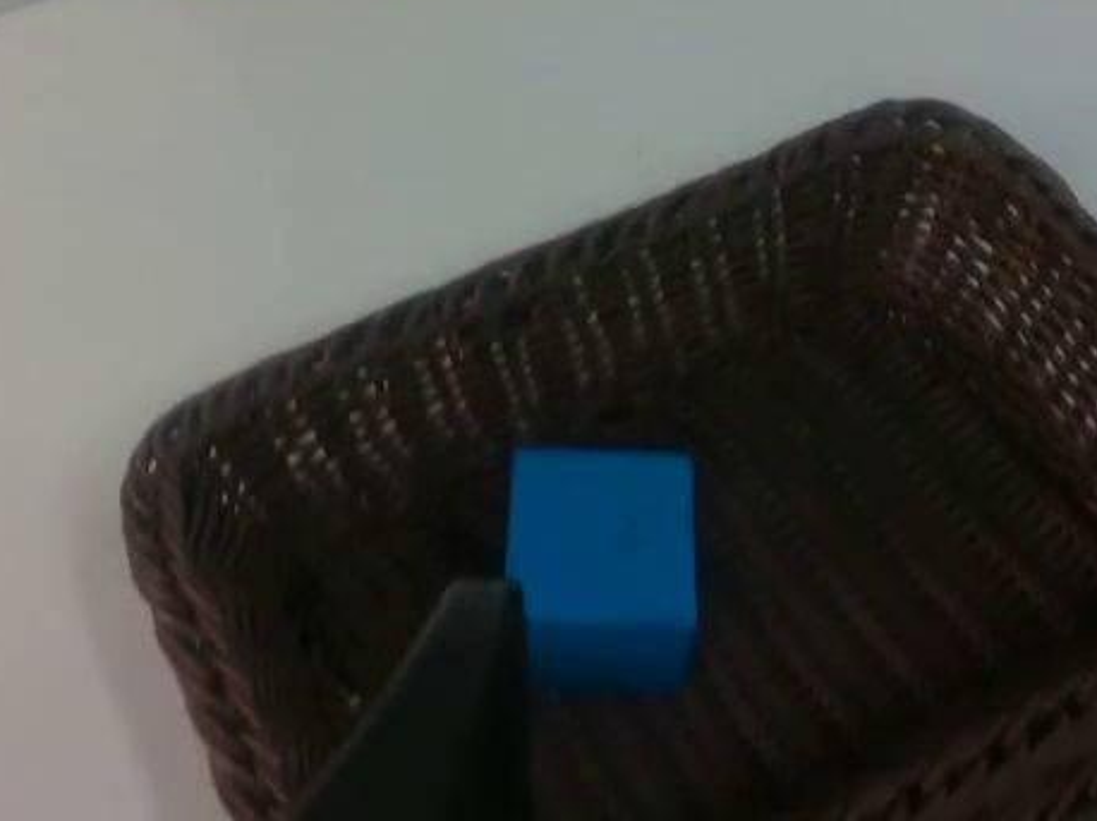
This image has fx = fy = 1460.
The width of the blue cube near (599, 522) is 5 cm.
The z-distance from the camera to the blue cube near (599, 522) is 38 cm.
Taking its longest dimension, the blue cube near (599, 522) measures about 7 cm.
